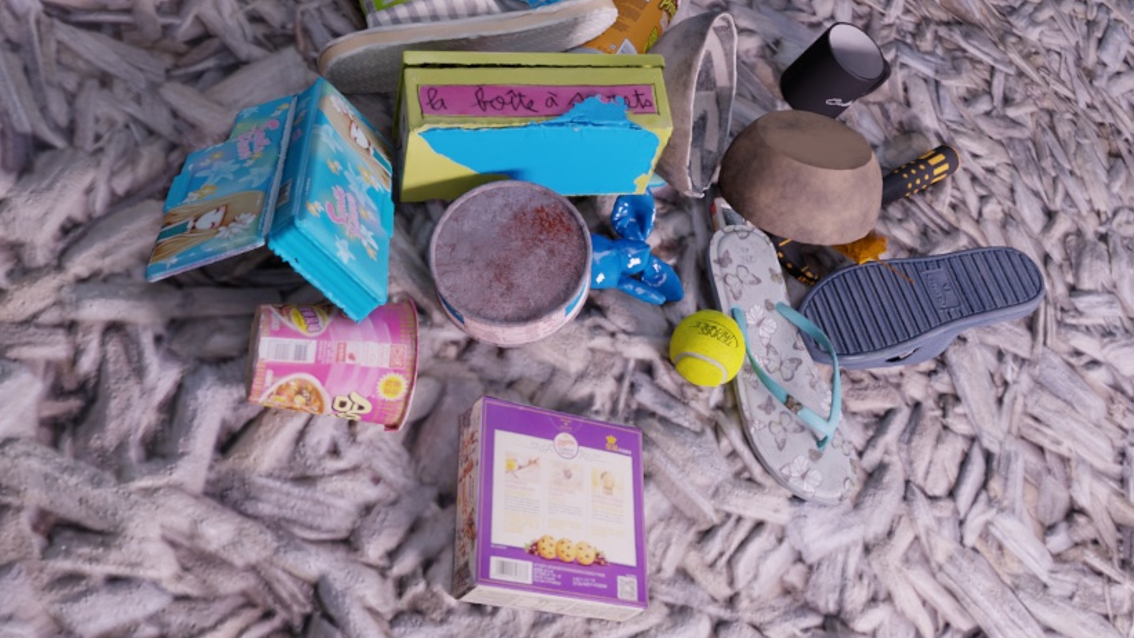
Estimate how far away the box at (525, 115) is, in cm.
106.3
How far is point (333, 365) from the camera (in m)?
0.862
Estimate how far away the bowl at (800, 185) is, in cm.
124.2
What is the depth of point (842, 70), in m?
1.359
